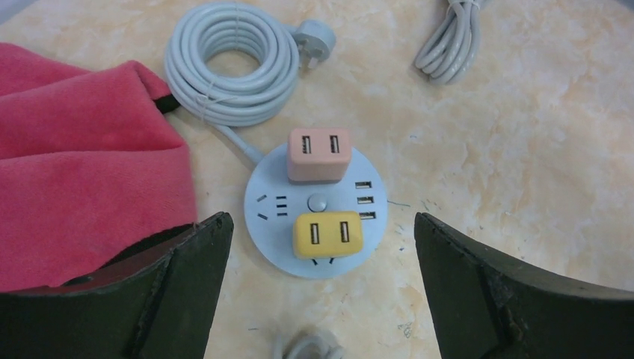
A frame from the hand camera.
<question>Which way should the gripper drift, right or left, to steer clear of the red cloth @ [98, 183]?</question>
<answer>right</answer>
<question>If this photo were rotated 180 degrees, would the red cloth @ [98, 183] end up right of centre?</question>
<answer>yes</answer>
